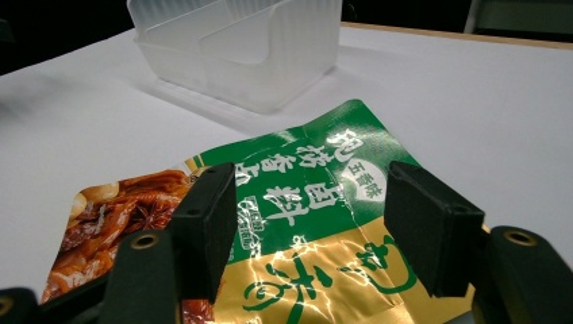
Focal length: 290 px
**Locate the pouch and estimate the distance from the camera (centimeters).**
<304, 223>, 17.0 cm

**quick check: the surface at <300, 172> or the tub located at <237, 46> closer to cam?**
the surface at <300, 172>

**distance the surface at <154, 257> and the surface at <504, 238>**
about 7.5 cm

